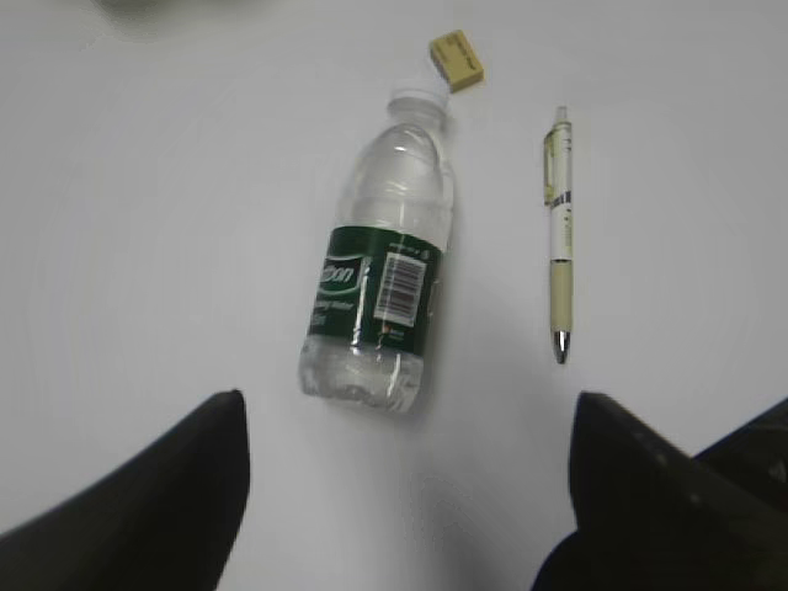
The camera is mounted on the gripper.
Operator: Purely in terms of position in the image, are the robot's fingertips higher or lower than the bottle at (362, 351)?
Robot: lower
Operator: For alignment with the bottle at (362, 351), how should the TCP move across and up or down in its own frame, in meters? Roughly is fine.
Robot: left: 0.02 meters and down: 0.05 meters
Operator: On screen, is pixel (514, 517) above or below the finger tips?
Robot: below
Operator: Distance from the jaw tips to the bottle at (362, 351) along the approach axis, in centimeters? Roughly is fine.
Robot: 14 centimeters
